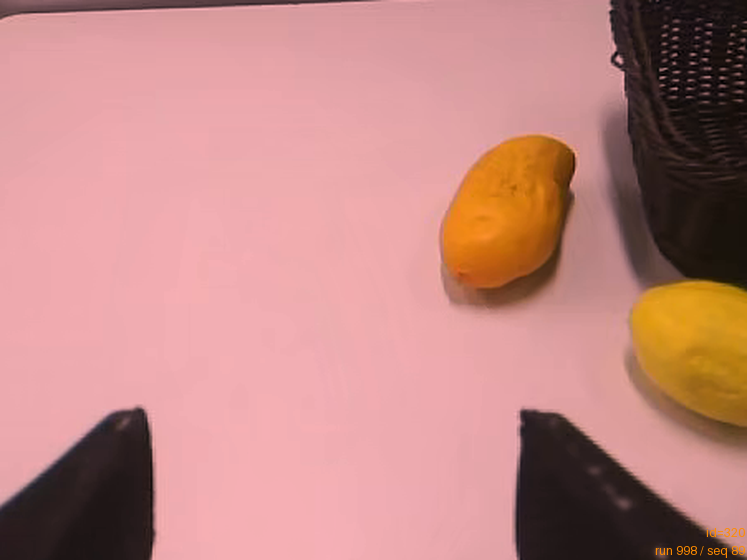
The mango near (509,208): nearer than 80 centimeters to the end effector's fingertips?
yes
